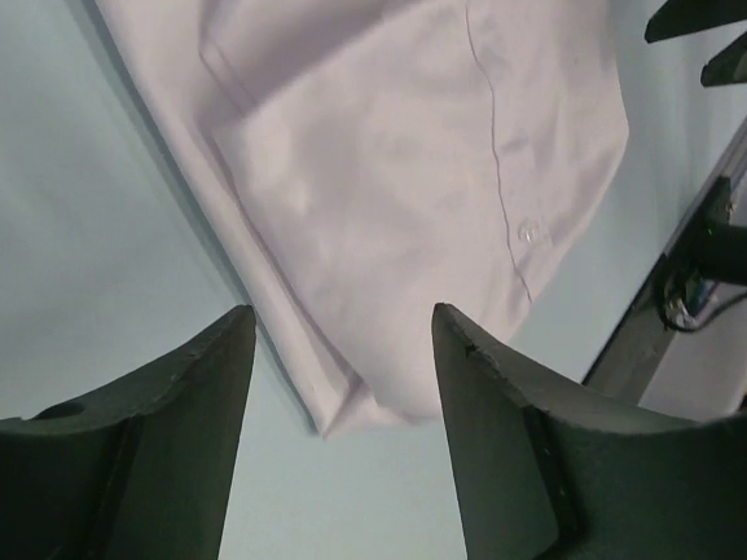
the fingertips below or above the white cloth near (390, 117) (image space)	below
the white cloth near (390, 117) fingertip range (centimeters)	8.8
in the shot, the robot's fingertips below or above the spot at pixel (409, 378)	above
